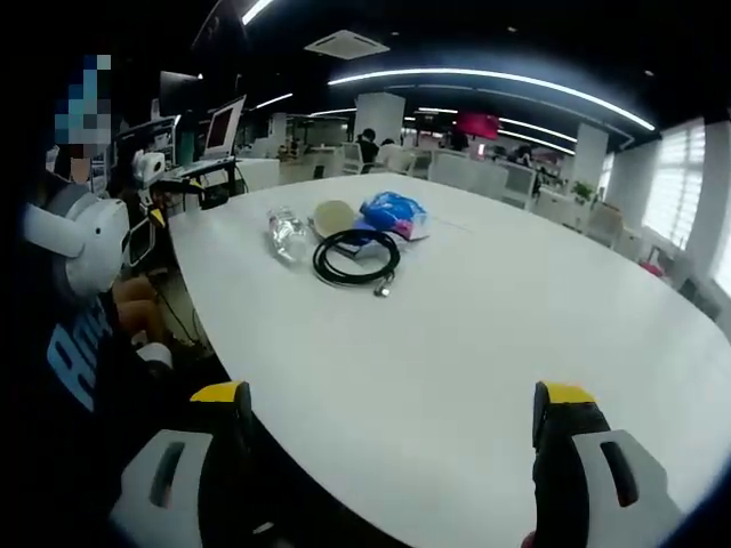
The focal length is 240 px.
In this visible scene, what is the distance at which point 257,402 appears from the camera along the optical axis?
0.166 metres

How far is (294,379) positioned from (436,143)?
393.4cm

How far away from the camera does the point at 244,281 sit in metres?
0.308

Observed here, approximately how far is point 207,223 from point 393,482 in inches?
26.00

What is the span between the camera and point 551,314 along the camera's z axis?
310 mm

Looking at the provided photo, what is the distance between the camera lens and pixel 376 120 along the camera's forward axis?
15.466 ft

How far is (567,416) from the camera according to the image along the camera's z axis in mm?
63

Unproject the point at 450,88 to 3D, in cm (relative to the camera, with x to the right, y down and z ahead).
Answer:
(130.9, -391.0, 377.3)

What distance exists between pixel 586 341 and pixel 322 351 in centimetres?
35.8

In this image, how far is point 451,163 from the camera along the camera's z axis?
129.9cm

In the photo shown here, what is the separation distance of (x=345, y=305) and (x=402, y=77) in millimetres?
5359

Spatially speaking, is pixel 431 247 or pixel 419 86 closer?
pixel 431 247

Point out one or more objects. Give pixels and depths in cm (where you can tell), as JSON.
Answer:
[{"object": "white headset", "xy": [78, 240]}, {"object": "blue packet", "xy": [393, 214], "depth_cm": 45.8}, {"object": "cable coil", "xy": [356, 257]}, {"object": "round roll", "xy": [335, 217], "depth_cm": 39.7}, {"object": "bottle", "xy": [284, 233], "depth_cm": 34.9}]

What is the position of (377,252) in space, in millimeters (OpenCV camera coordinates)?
(-16, -41, 409)

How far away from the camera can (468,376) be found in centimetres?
21.6

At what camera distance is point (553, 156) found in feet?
13.703

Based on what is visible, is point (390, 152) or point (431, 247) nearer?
point (431, 247)
